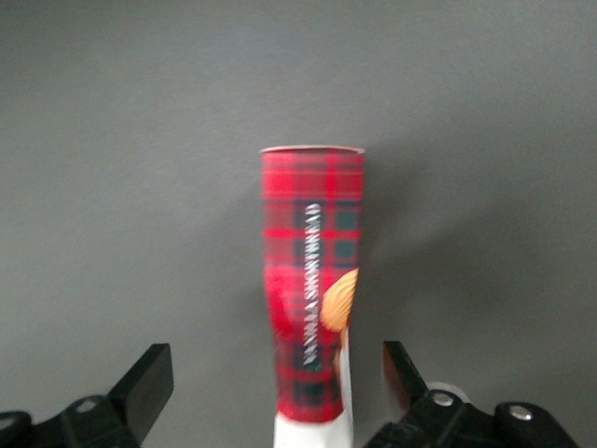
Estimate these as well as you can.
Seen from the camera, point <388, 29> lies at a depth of 9 in.
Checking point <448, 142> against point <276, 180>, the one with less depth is point <276, 180>.
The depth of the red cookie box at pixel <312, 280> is 6 in.
